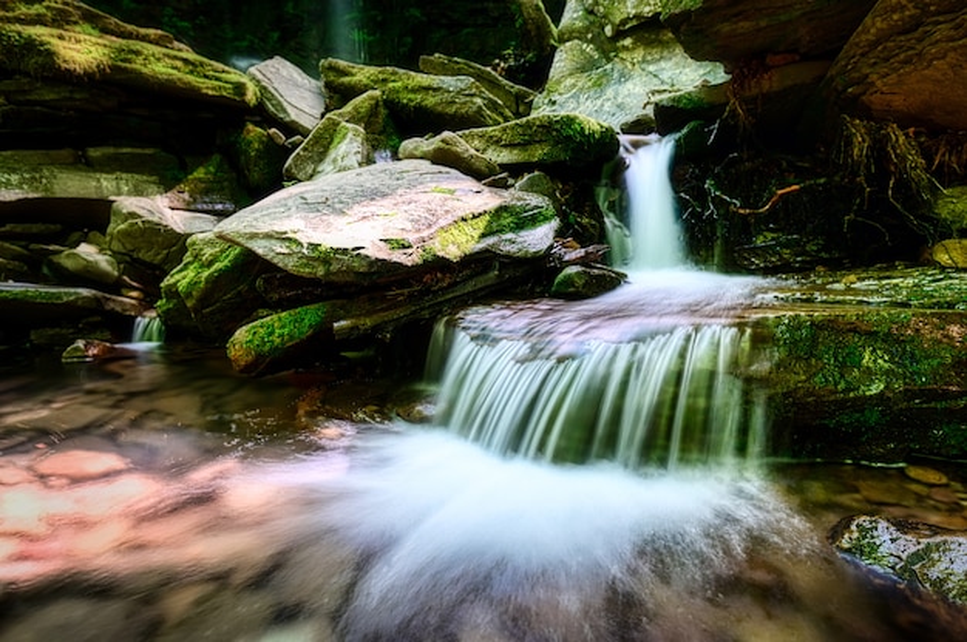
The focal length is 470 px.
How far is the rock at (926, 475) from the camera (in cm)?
255.7
